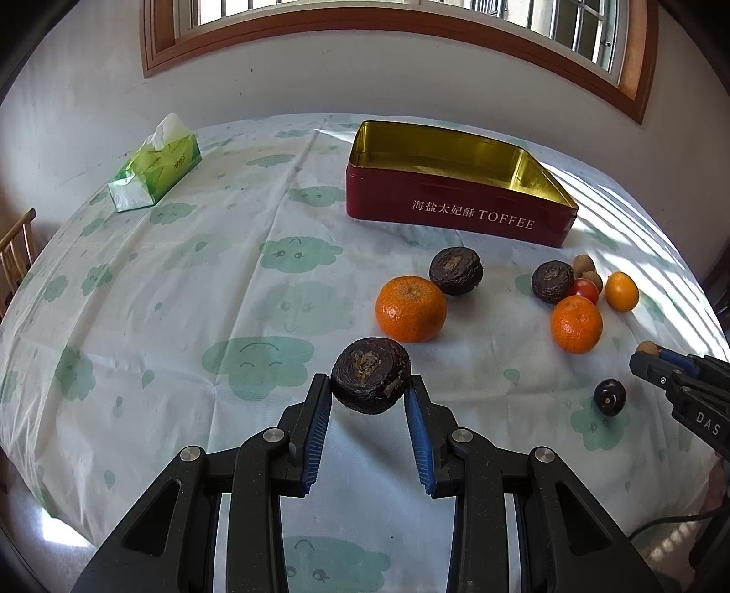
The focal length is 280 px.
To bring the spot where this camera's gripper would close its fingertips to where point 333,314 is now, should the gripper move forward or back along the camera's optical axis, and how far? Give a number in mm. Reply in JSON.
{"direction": "forward", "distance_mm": 51}

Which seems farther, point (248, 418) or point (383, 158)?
point (383, 158)

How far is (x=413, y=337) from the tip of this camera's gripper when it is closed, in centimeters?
4.1

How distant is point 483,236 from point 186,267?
10.64 inches

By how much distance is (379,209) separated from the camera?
0.237 meters

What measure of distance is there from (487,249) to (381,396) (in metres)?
0.182

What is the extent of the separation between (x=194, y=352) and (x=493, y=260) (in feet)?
0.790

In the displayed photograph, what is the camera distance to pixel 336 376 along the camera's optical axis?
0.117 m

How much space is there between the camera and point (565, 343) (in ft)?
0.518

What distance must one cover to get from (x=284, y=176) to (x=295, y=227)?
0.113m

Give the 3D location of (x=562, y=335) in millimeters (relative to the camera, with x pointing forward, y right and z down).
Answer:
(158, 134, 18)

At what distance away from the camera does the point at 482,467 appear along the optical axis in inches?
2.37

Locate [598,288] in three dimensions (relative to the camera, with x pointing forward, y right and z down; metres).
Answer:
(0.192, 0.212, -0.018)

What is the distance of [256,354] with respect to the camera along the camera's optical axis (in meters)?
0.160

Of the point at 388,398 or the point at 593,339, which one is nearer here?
the point at 388,398

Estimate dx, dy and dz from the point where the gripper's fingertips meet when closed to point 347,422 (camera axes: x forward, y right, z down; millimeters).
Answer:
(8, -10, 25)

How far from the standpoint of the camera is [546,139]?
1.884 ft

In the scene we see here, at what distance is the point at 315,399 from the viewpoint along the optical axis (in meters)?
0.094

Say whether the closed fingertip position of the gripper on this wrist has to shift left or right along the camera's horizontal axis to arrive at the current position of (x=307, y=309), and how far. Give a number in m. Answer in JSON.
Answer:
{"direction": "left", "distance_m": 0.038}

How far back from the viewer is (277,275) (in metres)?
0.200

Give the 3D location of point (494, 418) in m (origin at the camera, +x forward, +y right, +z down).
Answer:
(0.140, 0.073, 0.063)

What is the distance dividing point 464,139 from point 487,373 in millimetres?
314

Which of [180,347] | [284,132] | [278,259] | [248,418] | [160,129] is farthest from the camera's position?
[284,132]

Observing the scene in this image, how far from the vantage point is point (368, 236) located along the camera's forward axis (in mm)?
232

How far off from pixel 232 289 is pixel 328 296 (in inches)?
2.90

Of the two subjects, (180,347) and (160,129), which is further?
(160,129)

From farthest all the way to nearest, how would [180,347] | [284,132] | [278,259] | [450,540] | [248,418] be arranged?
[284,132]
[278,259]
[180,347]
[248,418]
[450,540]
